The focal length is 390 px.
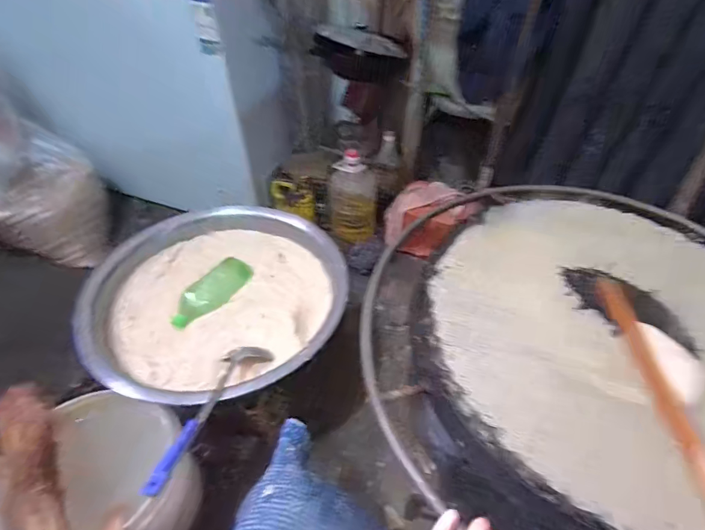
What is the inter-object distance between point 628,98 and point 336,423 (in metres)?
1.165

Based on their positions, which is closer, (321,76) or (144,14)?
(321,76)

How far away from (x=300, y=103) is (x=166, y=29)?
88.6 centimetres

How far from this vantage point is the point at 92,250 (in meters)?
1.462

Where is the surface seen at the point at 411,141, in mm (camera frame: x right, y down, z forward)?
(209, -419, 1390)

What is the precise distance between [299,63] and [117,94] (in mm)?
944

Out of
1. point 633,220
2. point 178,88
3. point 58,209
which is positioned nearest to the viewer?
point 633,220

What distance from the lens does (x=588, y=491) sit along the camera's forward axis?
45.1cm

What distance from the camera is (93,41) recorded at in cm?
157.8

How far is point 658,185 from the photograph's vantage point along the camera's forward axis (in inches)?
40.31

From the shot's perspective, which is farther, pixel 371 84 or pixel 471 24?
pixel 371 84

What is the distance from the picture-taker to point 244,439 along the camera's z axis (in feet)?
2.812

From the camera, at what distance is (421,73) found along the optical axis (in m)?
1.272

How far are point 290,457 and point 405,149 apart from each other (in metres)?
1.133

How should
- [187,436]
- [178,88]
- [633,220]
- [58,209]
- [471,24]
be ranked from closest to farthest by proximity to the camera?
[187,436]
[633,220]
[471,24]
[58,209]
[178,88]

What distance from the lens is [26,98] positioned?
1307 mm

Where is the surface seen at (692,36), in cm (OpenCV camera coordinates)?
(78.8, -52.3, 92.2)

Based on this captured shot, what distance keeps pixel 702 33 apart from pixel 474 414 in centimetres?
103.6

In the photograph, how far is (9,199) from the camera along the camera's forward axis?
1275 millimetres

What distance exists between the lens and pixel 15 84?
1.283 meters

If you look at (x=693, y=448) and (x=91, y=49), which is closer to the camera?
(x=693, y=448)

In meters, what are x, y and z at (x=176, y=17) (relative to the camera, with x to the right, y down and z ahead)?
(-0.751, -1.051, 1.835)

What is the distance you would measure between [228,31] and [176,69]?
3.089 feet
